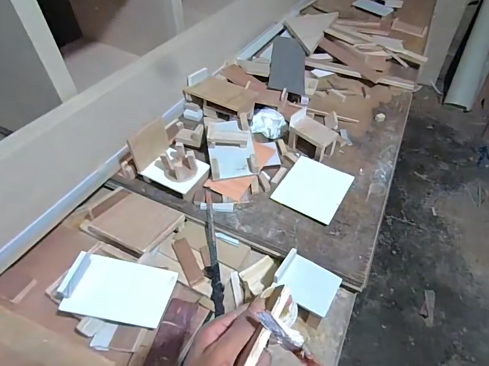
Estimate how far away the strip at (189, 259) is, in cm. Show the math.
Endpoints: (176, 239), (197, 284)
Physical span ≈ 10.8 cm
Apparent span = √((197 - 176)² + (284 - 239)²) = 50 px
Focal length ≈ 310 px
Distance from the camera = focal length × physical span / apparent span = 310 × 10.8 / 50 = 67.0 cm
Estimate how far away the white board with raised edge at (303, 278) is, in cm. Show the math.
Endpoints: (279, 266), (333, 300)
Physical span ≈ 12.7 cm
Apparent span = √((333 - 279)² + (300 - 266)²) = 64 px
Distance from the camera = focal length × physical span / apparent span = 310 × 12.7 / 64 = 61.5 cm
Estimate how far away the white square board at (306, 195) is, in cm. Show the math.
Endpoints: (284, 176), (341, 203)
Physical span ≈ 15.9 cm
Apparent span = √((341 - 284)² + (203 - 176)²) = 63 px
Distance from the camera = focal length × physical span / apparent span = 310 × 15.9 / 63 = 78.2 cm
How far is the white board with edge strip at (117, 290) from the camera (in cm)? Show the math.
Endpoints: (62, 279), (168, 302)
Physical span ≈ 19.2 cm
Apparent span = √((168 - 62)² + (302 - 279)²) = 108 px
Distance from the camera = focal length × physical span / apparent span = 310 × 19.2 / 108 = 55.1 cm
